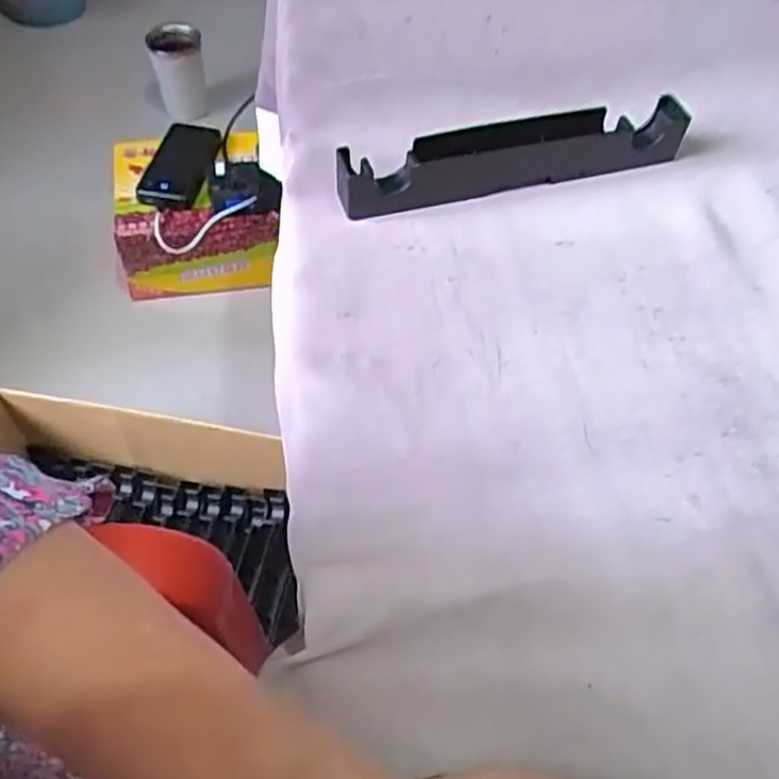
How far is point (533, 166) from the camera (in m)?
0.396
